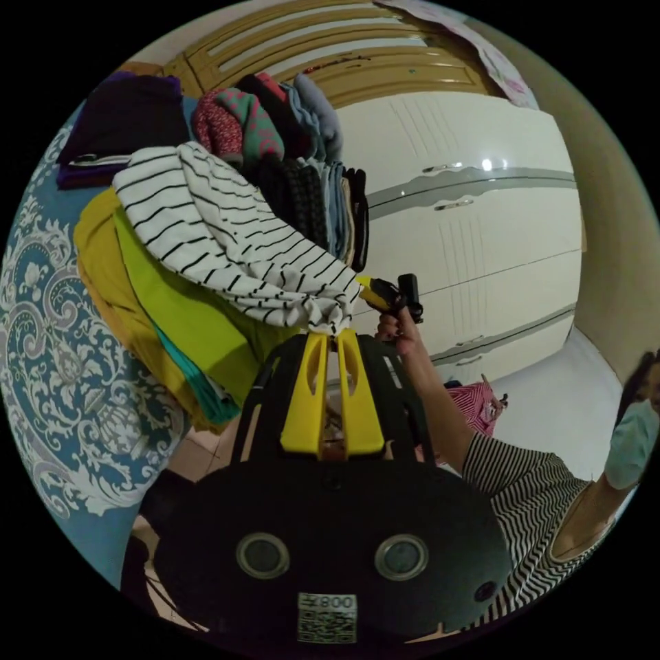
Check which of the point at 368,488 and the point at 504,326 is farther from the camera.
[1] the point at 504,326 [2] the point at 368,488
1

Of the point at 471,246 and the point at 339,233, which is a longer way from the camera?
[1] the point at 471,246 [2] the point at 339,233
1

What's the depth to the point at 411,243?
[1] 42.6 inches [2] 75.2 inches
1

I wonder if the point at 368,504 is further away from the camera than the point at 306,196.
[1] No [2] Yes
1

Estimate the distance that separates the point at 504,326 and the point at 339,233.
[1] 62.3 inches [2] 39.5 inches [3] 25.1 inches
1

